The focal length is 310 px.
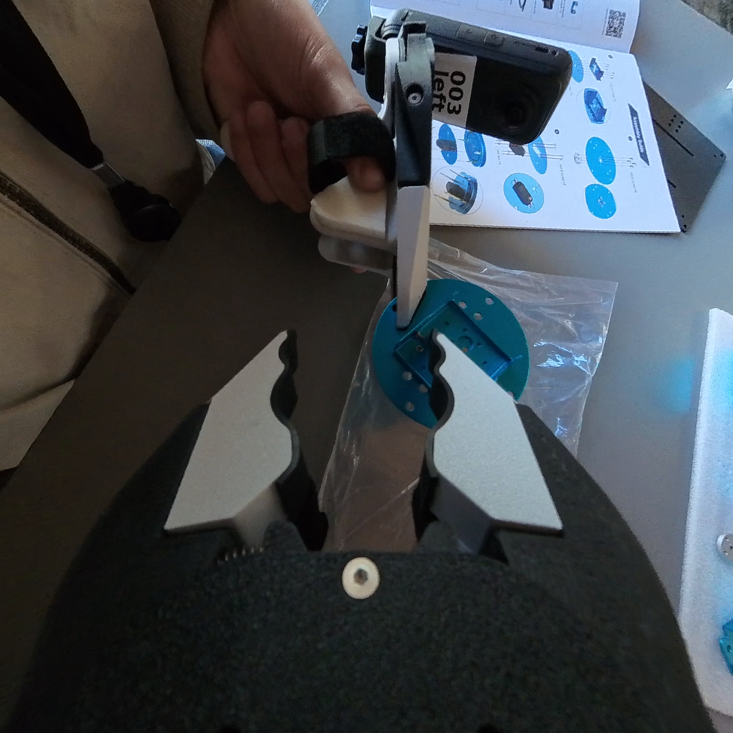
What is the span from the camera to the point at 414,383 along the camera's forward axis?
0.151 m

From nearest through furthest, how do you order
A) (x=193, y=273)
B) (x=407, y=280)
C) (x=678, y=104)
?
1. (x=407, y=280)
2. (x=193, y=273)
3. (x=678, y=104)

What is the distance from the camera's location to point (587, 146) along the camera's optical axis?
29.6cm

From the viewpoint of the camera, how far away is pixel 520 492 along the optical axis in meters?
0.067

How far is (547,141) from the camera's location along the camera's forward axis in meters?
0.287

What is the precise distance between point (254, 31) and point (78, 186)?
4.69 inches

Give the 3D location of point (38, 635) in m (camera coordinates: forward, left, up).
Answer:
(0.157, 0.167, -0.137)

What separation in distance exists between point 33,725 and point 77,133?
20.0cm

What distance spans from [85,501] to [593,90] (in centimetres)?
53.8

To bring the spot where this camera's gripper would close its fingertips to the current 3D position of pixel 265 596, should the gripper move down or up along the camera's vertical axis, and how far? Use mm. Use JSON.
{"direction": "down", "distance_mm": 51}

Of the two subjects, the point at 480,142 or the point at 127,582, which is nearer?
the point at 127,582

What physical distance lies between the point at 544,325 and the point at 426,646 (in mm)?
247

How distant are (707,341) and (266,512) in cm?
39.9

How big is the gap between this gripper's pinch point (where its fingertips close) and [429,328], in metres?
0.034

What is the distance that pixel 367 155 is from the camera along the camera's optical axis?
14.2 cm

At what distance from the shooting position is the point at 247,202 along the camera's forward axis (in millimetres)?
222

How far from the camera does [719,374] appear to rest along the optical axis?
273 mm

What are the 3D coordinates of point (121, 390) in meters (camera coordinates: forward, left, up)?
(0.184, 0.147, -0.014)

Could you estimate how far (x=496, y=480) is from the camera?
69 millimetres

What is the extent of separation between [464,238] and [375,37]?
136 millimetres

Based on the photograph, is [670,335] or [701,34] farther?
[701,34]

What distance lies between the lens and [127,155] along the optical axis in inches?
6.91

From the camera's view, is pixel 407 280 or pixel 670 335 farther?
pixel 670 335

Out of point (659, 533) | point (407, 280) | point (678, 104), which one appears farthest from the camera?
point (678, 104)

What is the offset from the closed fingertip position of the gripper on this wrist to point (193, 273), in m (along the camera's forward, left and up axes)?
(0.053, 0.115, 0.047)

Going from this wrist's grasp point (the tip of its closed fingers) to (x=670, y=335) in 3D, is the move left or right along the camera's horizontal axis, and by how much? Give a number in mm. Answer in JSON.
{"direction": "right", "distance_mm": 273}

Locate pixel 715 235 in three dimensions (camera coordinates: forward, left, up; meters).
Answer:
(0.310, -0.352, 0.132)
